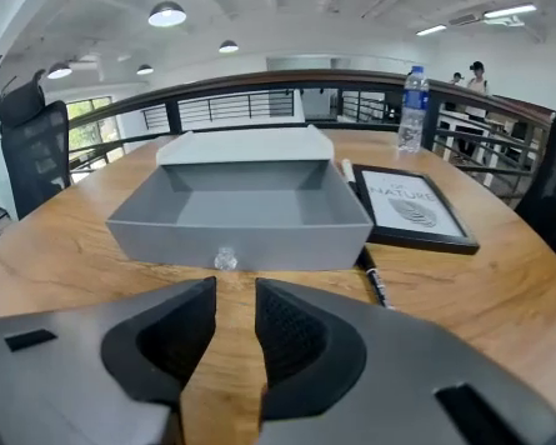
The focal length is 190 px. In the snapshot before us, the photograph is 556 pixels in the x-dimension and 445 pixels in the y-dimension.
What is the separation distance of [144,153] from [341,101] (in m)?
5.996

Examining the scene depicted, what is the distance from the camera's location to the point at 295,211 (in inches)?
9.97

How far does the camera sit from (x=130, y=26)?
84.24 inches

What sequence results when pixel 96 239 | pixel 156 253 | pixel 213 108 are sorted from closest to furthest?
pixel 156 253, pixel 96 239, pixel 213 108

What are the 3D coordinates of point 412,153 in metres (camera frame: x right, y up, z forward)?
(0.395, 0.179, 0.475)

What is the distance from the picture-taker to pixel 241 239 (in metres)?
0.157

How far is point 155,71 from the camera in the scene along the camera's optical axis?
4.251m

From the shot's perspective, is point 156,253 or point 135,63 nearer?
point 156,253

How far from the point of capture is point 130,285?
0.504ft

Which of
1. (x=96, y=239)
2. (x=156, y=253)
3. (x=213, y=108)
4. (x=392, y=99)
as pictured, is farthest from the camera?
(x=213, y=108)

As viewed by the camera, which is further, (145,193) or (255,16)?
(255,16)

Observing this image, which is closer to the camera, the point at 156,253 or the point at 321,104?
the point at 156,253

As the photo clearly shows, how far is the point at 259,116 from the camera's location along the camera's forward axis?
5.433 metres

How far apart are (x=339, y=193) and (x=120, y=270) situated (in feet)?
0.868

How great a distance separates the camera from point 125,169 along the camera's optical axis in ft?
1.253

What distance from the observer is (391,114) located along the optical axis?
320.0 cm

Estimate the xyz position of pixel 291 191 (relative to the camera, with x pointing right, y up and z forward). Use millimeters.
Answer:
(22, 47, 291)

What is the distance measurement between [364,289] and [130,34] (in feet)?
21.607

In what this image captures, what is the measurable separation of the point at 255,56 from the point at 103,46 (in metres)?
4.486

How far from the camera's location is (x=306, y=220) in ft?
0.781

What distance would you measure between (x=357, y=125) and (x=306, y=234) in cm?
83.7

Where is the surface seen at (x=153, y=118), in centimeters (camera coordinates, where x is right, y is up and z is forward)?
(-447.2, 371.3, 513.1)

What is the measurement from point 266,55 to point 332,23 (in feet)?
7.167
